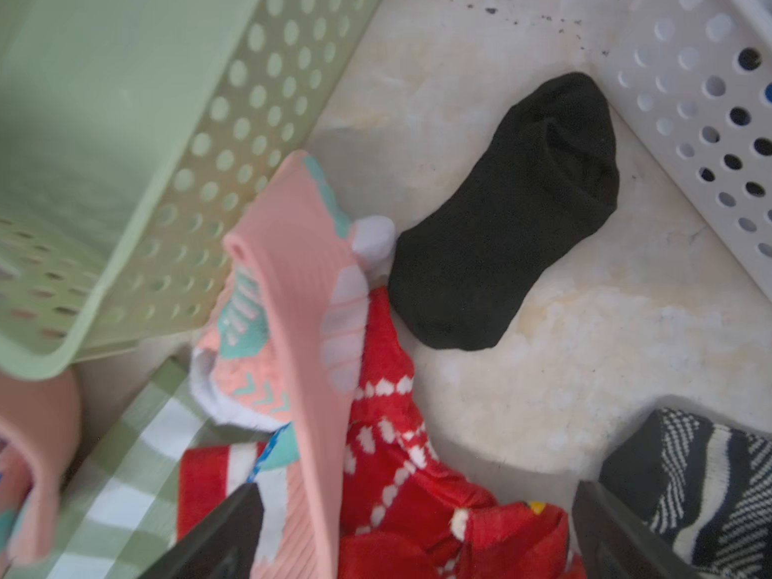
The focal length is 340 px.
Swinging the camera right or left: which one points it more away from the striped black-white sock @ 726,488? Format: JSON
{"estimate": "left"}

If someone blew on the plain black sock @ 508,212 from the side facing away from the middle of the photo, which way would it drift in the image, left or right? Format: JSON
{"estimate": "left"}

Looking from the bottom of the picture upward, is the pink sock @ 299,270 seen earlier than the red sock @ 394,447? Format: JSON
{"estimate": "no"}

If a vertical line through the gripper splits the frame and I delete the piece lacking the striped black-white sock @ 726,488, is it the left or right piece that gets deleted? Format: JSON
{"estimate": "left"}

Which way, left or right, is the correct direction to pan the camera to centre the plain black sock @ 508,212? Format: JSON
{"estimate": "right"}

